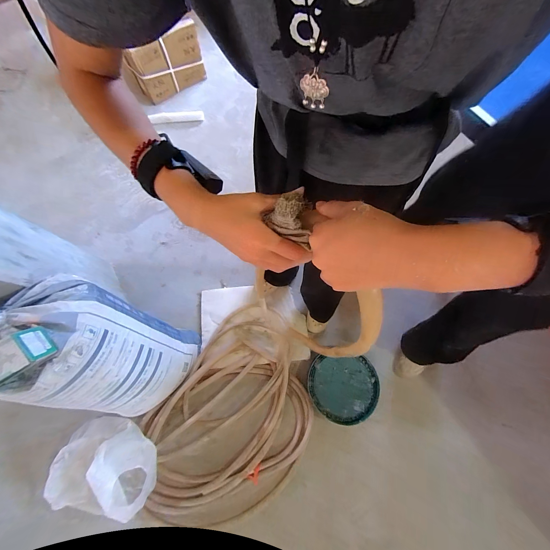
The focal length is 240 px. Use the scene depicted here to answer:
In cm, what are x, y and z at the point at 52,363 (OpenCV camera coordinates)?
(-54.7, 21.7, 60.2)

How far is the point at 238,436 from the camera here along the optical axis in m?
1.012

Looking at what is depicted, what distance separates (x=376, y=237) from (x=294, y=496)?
1182 mm

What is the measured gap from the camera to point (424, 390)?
110.4cm

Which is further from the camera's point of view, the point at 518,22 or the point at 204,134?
the point at 204,134

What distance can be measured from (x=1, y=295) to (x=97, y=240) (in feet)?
1.934

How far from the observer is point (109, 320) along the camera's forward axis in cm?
71.7

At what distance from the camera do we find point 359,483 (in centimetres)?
96.6

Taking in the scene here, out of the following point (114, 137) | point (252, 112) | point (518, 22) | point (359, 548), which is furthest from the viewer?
point (252, 112)

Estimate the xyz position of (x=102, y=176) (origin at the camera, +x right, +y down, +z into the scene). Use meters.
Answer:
(-0.917, -0.521, 1.303)

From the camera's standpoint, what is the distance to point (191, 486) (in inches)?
37.17

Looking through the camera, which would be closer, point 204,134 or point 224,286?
point 224,286

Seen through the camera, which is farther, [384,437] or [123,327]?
[384,437]

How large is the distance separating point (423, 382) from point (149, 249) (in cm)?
145.7

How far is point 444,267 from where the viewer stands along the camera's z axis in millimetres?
162

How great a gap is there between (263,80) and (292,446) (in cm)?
117.0

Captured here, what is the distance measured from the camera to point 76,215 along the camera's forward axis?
127.7 centimetres

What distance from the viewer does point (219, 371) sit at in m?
1.062

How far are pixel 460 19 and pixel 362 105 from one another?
4.14 inches

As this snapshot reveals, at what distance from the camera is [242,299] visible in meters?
1.196

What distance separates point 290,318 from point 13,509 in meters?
1.239

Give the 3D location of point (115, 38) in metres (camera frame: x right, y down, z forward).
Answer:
(-0.140, -0.207, 0.215)

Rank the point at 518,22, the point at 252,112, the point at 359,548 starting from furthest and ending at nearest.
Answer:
the point at 252,112, the point at 359,548, the point at 518,22
